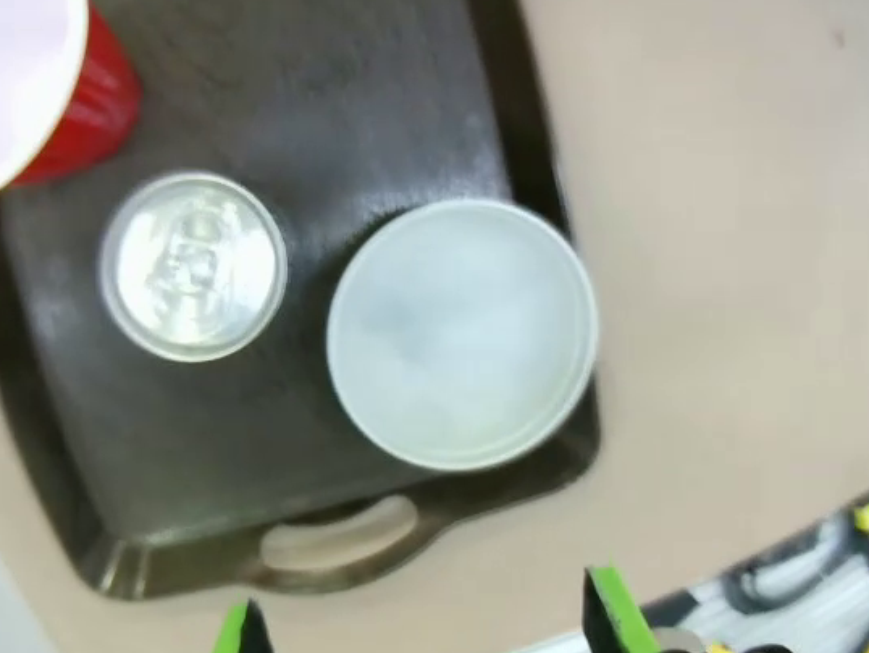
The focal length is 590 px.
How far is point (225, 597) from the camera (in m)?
0.315
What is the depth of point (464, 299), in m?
0.278
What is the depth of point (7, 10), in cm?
12.0
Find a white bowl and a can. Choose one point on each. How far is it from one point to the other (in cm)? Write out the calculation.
White bowl: at (464, 324), depth ≈ 28.1 cm
Can: at (193, 251), depth ≈ 25.8 cm
Offset in the image plane ≈ 13.1 cm
Depth offset = 28.1 - 25.8 = 2.3 cm
Total distance = √(offset in the image plane² + depth offset²) = √(13.1² + 2.3²) = 13.3 cm
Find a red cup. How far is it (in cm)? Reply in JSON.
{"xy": [99, 118], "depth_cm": 18.6}
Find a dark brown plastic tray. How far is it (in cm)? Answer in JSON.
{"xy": [361, 97], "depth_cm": 24.8}
